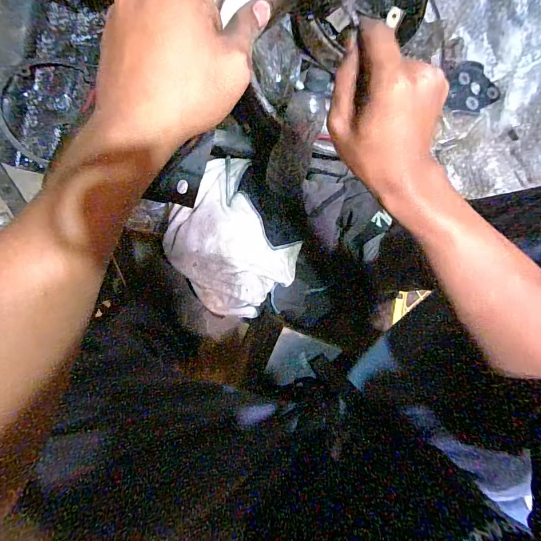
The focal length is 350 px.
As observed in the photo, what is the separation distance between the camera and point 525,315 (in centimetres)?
29.0

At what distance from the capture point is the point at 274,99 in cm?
58.6

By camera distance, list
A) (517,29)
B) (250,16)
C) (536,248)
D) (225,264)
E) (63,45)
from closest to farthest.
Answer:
1. (250,16)
2. (63,45)
3. (536,248)
4. (225,264)
5. (517,29)

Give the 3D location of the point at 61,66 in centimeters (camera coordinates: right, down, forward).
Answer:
(-17.5, -17.0, 28.1)

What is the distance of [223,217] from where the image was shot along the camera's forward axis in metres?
0.573

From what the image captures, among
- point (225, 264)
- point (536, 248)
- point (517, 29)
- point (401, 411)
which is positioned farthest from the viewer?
point (517, 29)

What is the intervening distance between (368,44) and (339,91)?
3.5 cm

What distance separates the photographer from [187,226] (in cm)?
56.4

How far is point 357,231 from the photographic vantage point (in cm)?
71.9

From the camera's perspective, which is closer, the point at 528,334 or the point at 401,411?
the point at 528,334

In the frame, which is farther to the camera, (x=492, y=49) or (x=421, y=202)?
(x=492, y=49)

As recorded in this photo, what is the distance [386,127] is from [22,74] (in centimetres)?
28.4

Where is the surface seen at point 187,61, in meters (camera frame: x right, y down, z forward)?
(-0.046, -0.115, 0.188)

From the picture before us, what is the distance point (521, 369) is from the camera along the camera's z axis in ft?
0.936

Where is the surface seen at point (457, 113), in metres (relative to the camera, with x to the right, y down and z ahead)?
(0.405, -0.343, 0.783)

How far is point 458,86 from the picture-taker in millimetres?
789

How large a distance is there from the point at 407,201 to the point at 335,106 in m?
0.097

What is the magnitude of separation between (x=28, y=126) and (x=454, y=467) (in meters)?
0.523

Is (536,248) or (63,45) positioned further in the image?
(536,248)

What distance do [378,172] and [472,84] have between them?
0.698 metres

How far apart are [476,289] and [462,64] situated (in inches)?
27.80

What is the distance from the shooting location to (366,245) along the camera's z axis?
72.0cm

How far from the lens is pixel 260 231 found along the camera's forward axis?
609 mm
